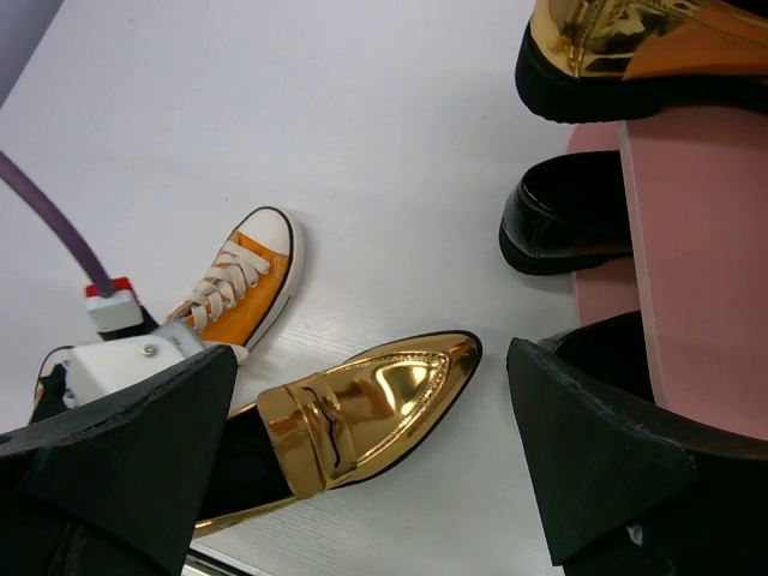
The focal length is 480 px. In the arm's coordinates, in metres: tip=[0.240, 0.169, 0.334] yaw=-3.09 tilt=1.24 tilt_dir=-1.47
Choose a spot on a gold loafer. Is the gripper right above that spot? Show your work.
Gold loafer: at (337, 426)
Where the gripper would land: (429, 424)
Error right in the image ≈ -0.065 m
Error up in the image ≈ -0.004 m
Image right, in the arm's axes = (cos(yaw), sin(yaw)) = (cos(-3.09), sin(-3.09)) = (-0.999, -0.052)
Image up, in the arm's axes = (-sin(yaw), cos(yaw)) = (0.052, -0.999)
Move = error right × image right + error up × image up = -0.065 × (-0.999, -0.052) + (-0.004) × (0.052, -0.999) = (0.065, 0.007) m
New position = tip + move = (0.240, 0.169) + (0.065, 0.007) = (0.305, 0.176) m
Distance to move = √(0.065² + 0.007²) = 0.065 m
Lined up (within 0.02 m)? 0.065 ≥ 0.02, so no
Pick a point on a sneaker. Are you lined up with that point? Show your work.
Sneaker: at (252, 279)
Where the gripper would land: (429, 424)
Error right in the image ≈ -0.165 m
Error up in the image ≈ 0.140 m
Image right, in the arm's axes = (cos(yaw), sin(yaw)) = (cos(-3.09), sin(-3.09)) = (-0.999, -0.052)
Image up, in the arm's axes = (-sin(yaw), cos(yaw)) = (0.052, -0.999)
Move = error right × image right + error up × image up = -0.165 × (-0.999, -0.052) + 0.140 × (0.052, -0.999) = (0.172, -0.131) m
New position = tip + move = (0.240, 0.169) + (0.172, -0.131) = (0.412, 0.038) m
Distance to move = √(0.172² + (-0.131)²) = 0.216 m
Lined up (within 0.02 m)? 0.216 ≥ 0.02, so no
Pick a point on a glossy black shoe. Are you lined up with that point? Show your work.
Glossy black shoe: at (567, 219)
Where the gripper would land: (429, 424)
Error right in the image ≈ 0.113 m
Error up in the image ≈ 0.140 m
Image right, in the arm's axes = (cos(yaw), sin(yaw)) = (cos(-3.09), sin(-3.09)) = (-0.999, -0.052)
Image up, in the arm's axes = (-sin(yaw), cos(yaw)) = (0.052, -0.999)
Move = error right × image right + error up × image up = 0.113 × (-0.999, -0.052) + 0.140 × (0.052, -0.999) = (-0.106, -0.146) m
New position = tip + move = (0.240, 0.169) + (-0.106, -0.146) = (0.134, 0.023) m
Distance to move = √((-0.106)² + (-0.146)²) = 0.180 m
Lined up (within 0.02 m)? 0.180 ≥ 0.02, so no
